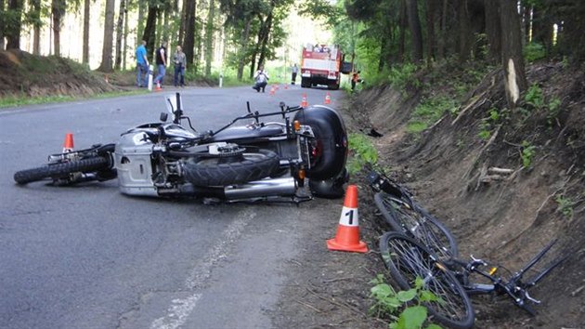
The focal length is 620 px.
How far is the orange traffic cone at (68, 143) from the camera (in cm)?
887.5
